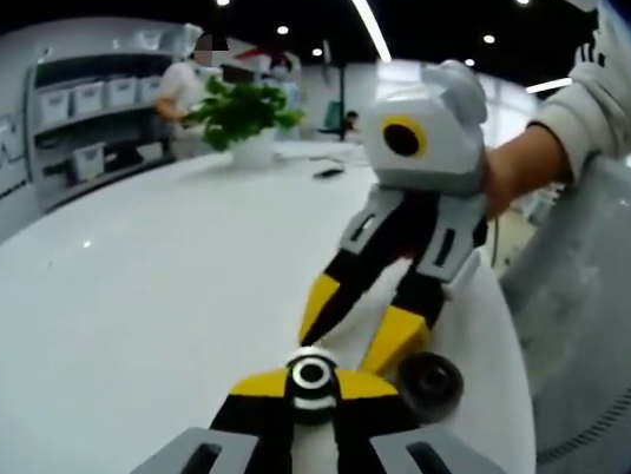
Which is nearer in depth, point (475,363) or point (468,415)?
point (468,415)
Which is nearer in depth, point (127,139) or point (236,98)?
point (236,98)
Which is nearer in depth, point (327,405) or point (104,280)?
point (327,405)
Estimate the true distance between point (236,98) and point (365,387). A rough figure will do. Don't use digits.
seven hundred fifty-five millimetres
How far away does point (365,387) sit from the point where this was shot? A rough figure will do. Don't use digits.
eighty-four millimetres
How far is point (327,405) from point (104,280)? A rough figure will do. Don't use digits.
two hundred seventy-three millimetres
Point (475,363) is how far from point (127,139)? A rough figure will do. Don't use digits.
three thousand fifty-seven millimetres
